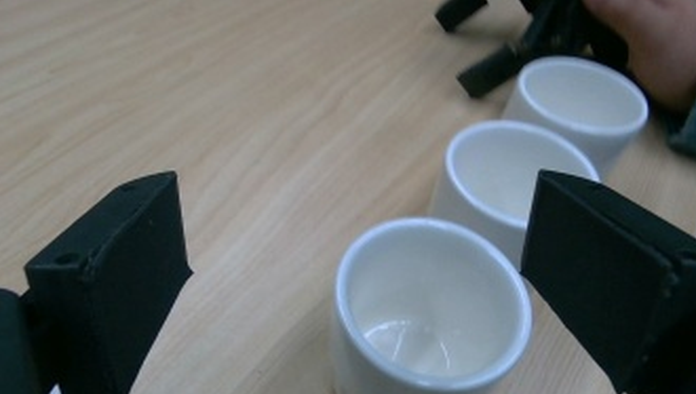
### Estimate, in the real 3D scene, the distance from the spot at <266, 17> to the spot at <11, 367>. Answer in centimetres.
39.5 centimeters

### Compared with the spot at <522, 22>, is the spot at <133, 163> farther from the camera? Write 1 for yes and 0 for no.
0

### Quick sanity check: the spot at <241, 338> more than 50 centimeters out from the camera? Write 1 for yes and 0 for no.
0

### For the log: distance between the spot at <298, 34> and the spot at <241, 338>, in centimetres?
27.3 centimeters

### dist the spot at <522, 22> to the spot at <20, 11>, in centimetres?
44.4 centimeters

